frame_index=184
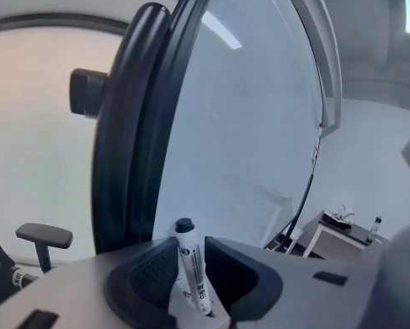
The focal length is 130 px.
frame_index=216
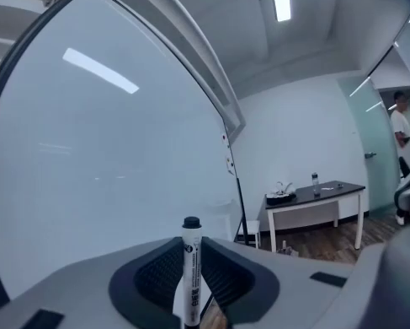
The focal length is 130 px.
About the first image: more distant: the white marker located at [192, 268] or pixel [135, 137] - the white marker located at [192, 268]
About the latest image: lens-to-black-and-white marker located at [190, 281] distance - 9.2 cm
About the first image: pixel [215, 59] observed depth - 9.5 cm
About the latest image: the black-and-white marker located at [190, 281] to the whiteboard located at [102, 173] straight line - 15.3 cm
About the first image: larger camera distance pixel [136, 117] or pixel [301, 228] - pixel [301, 228]
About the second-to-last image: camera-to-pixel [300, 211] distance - 89.3 cm
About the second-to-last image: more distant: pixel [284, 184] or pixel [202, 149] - pixel [284, 184]
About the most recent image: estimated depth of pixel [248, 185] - 209.3 cm
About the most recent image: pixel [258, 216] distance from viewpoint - 197.5 cm
